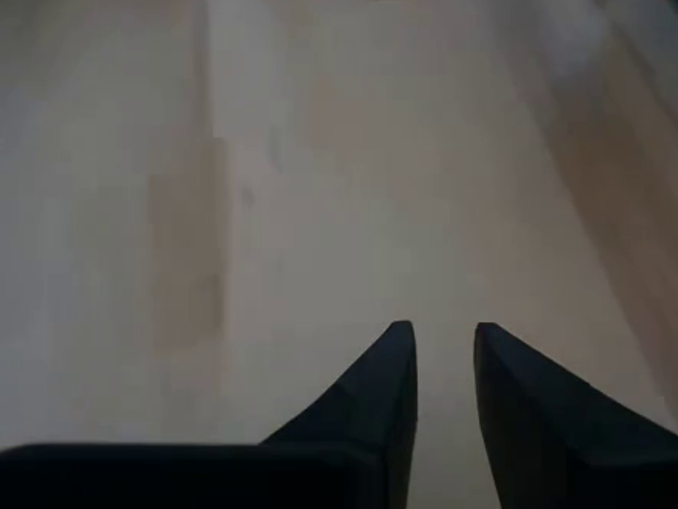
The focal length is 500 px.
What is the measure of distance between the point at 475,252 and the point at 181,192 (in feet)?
0.315

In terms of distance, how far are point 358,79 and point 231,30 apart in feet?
0.195

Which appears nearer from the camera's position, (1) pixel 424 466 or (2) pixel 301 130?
(1) pixel 424 466

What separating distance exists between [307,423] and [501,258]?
0.328 feet

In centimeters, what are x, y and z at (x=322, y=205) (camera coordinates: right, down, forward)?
(-0.5, -1.5, 16.2)

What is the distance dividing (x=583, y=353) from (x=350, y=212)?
0.080 m

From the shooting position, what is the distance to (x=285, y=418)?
129 millimetres

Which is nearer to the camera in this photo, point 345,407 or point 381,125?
point 345,407

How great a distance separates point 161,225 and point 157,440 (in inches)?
2.55

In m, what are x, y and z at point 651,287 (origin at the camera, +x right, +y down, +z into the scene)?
(0.092, 0.010, 0.138)

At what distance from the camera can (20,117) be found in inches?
7.54

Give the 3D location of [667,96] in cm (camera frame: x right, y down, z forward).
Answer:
(12.4, -6.0, 17.5)

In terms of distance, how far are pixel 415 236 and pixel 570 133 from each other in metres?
0.071

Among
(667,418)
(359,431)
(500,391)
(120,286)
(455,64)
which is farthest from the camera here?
(455,64)

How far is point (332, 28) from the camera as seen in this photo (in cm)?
20.7

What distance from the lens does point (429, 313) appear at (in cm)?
14.0

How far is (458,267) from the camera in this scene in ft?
0.482

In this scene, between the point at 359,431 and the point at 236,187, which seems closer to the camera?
the point at 359,431

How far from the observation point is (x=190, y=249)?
0.517 ft

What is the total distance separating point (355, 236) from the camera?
155 millimetres

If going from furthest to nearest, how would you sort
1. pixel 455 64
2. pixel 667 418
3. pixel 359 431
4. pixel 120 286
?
pixel 455 64 → pixel 120 286 → pixel 667 418 → pixel 359 431

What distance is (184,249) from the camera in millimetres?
158

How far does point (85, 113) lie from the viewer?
0.191 metres
